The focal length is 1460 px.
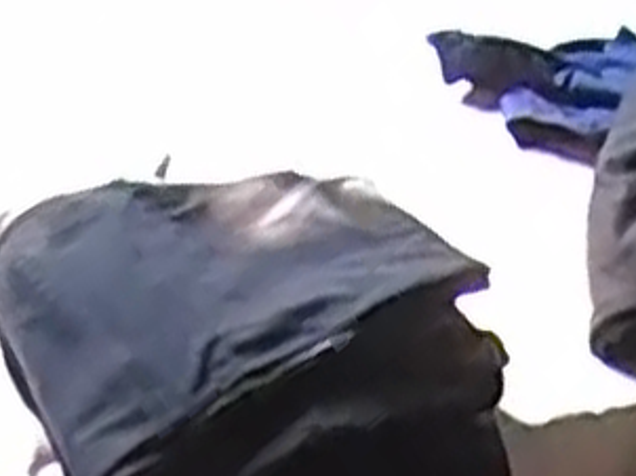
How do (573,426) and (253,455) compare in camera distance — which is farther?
(573,426)

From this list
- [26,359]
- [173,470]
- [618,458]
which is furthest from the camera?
[618,458]

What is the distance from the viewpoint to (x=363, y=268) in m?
0.758

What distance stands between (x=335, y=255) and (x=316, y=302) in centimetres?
4.8

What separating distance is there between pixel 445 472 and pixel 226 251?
0.548ft

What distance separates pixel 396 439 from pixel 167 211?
0.187 m

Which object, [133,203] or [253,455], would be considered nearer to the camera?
[253,455]

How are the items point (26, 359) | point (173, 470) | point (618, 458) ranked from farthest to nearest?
point (618, 458), point (26, 359), point (173, 470)

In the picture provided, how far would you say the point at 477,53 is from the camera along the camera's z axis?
3.724 feet

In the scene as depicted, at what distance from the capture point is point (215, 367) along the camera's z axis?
693mm

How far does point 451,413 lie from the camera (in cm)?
70.9

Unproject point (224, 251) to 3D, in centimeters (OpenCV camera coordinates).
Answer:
(-4.9, 0.7, 77.6)

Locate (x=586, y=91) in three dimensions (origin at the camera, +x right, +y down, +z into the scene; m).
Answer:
(0.209, -0.114, 1.127)

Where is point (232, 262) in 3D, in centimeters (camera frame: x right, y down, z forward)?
(-4.5, 1.3, 77.2)

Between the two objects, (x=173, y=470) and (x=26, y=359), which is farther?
(x=26, y=359)

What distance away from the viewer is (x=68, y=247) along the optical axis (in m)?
0.763

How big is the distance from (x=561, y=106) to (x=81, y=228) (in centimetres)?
46.1

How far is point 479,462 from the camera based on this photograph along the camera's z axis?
723mm

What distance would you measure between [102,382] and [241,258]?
12.0cm

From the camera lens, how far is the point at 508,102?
1094 millimetres

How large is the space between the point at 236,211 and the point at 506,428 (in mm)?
189

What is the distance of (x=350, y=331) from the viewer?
0.720m

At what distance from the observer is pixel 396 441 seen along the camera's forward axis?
695mm
